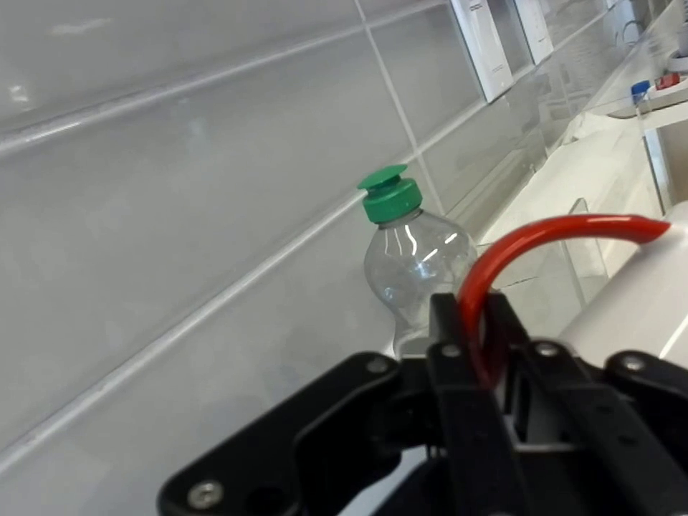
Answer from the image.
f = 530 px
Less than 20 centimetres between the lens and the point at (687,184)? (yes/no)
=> No
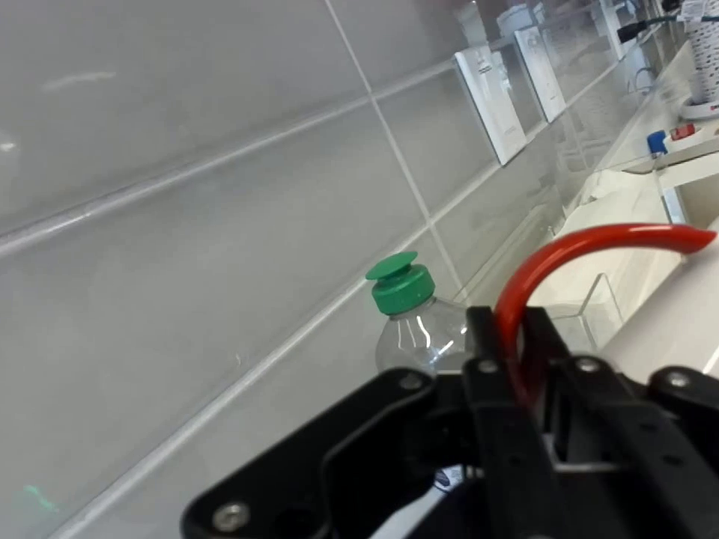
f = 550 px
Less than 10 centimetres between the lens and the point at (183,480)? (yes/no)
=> No
